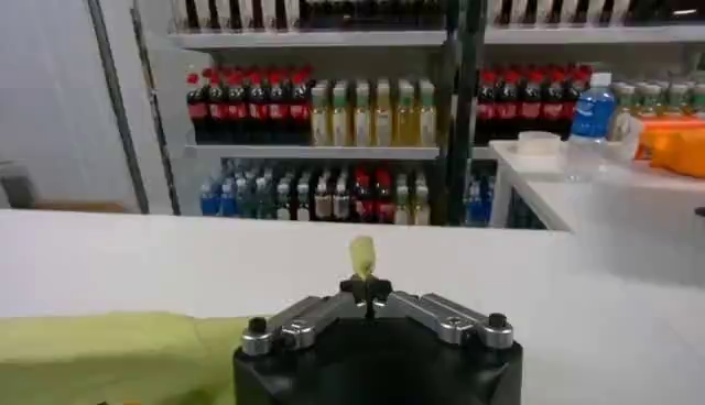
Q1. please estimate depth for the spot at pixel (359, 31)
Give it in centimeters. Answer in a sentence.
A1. In this image, the depth of the spot at pixel (359, 31) is roughly 113.6 centimeters.

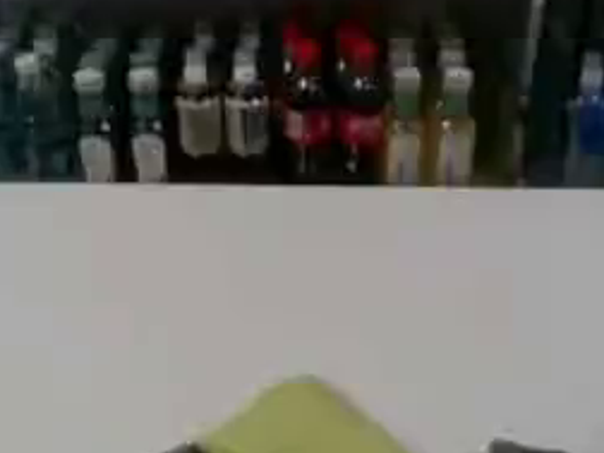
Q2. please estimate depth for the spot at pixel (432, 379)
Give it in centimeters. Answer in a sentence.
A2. In this image, the depth of the spot at pixel (432, 379) is roughly 25.5 centimeters.

